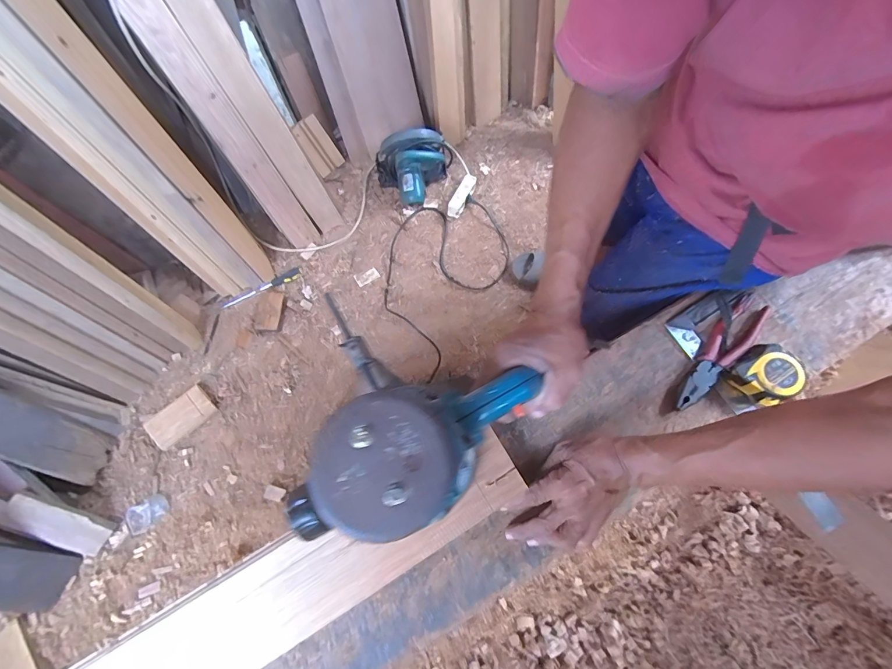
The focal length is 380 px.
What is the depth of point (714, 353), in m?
0.49
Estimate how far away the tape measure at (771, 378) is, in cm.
47.9
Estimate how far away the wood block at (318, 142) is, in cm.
134.5
